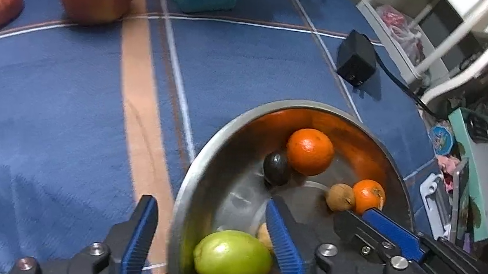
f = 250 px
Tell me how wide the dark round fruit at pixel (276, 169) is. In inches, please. 0.8 in
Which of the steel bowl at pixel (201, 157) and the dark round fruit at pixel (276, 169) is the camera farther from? the dark round fruit
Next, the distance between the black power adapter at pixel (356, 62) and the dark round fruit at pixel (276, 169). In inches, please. 7.1 in
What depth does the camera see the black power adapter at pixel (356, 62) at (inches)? 10.0 in
